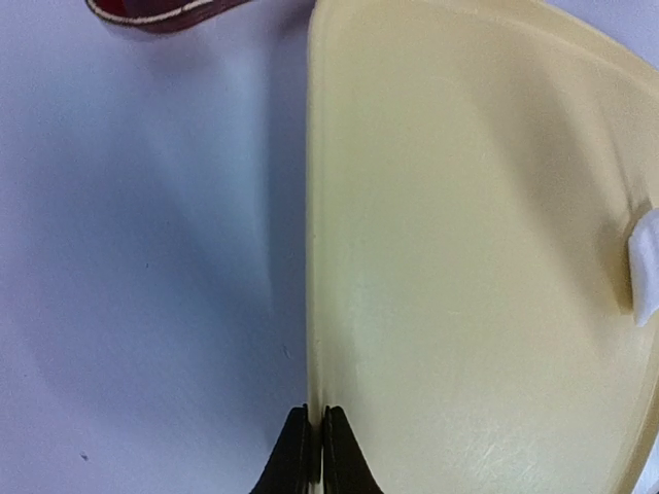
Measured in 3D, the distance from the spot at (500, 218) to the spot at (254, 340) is 10 cm.
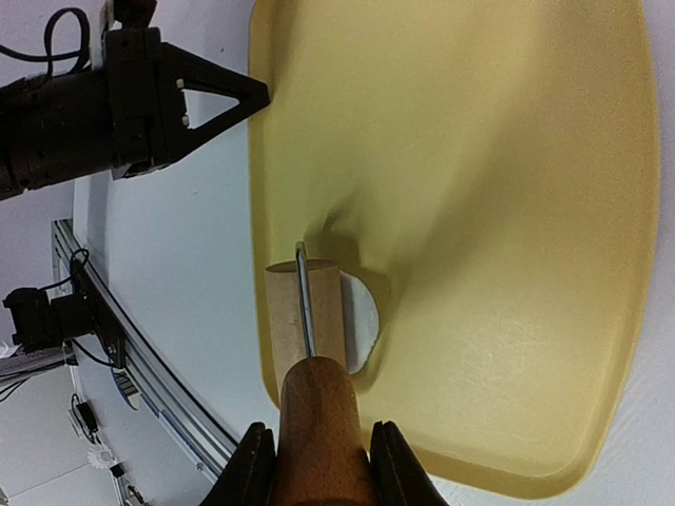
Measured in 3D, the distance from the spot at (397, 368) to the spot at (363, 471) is 13 cm.
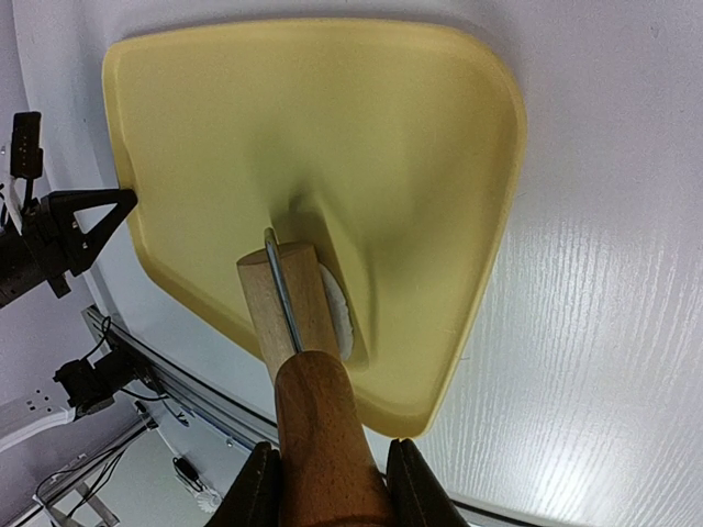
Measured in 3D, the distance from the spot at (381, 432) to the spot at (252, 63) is 23 cm.
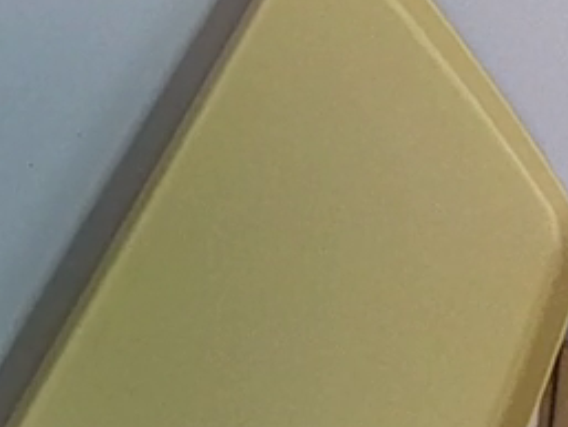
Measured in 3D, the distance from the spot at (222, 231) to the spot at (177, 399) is 5 cm.
